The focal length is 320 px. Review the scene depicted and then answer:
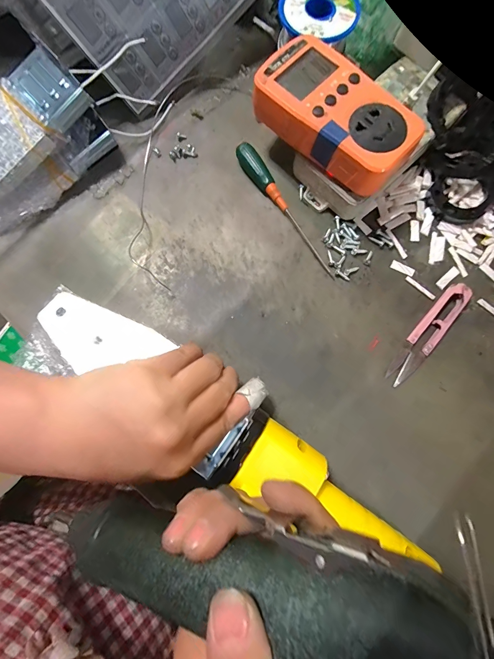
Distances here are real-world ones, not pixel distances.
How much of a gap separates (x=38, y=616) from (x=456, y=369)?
1.051 ft

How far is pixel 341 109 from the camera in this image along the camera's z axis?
0.765ft

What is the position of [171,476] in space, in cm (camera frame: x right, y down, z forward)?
(-4.2, 8.3, 17.8)

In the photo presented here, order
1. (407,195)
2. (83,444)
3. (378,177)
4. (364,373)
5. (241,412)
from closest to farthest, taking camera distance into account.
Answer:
1. (83,444)
2. (241,412)
3. (378,177)
4. (364,373)
5. (407,195)

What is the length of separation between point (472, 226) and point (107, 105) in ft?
1.151

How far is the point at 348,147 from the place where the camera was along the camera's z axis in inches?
8.99

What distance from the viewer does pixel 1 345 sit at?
0.271 metres

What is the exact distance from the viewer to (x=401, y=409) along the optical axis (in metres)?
0.256

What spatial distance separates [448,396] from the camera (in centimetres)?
25.9

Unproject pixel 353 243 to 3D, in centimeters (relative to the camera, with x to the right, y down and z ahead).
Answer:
(9.5, -7.7, 28.1)

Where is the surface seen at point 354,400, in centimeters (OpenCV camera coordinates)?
(8.8, 5.8, 25.8)

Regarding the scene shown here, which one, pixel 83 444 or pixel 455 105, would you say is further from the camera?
pixel 455 105

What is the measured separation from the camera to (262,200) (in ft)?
0.967

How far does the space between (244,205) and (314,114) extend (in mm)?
91

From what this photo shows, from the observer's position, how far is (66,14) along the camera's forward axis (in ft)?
0.793

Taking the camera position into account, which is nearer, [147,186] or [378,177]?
[378,177]

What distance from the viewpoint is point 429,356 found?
265 mm

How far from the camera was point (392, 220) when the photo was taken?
0.286m

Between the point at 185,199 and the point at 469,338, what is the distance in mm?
278

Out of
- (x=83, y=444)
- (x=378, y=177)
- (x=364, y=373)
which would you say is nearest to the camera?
(x=83, y=444)

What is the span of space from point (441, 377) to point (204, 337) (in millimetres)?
200

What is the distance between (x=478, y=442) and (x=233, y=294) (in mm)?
233

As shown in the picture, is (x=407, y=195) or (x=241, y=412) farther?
(x=407, y=195)
